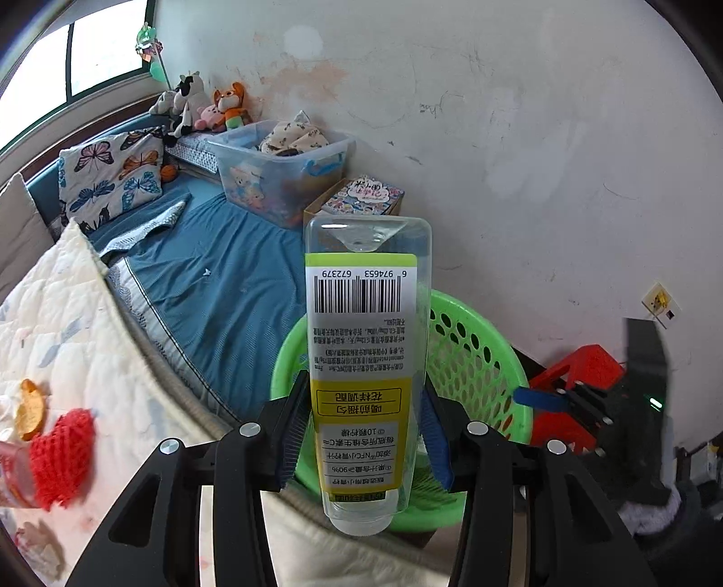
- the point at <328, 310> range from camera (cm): 9.4
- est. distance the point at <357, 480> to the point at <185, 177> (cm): 141.5
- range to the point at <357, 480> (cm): 10.4
